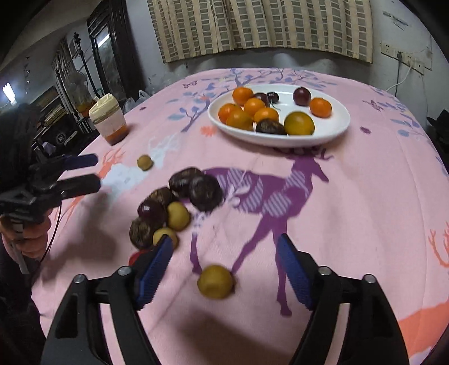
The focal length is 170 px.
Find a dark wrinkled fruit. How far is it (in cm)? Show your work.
Position in the image: (206, 194)
Edge pixels: (205, 174), (207, 211)
Span in pixels = sqrt((207 - 205)^2 + (211 - 174)^2) = 37 px
Physical span ≈ 3.9 cm
Depth = focal length * physical span / span in pixels = 170 * 3.9 / 37 = 17.9 cm
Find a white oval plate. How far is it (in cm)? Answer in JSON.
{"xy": [328, 128], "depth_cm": 23.5}
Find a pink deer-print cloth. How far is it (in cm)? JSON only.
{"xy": [364, 202], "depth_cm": 14.6}
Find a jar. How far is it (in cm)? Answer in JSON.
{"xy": [106, 116], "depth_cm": 30.4}
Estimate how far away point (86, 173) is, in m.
0.305
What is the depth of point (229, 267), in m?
0.140
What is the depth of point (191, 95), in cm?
45.9
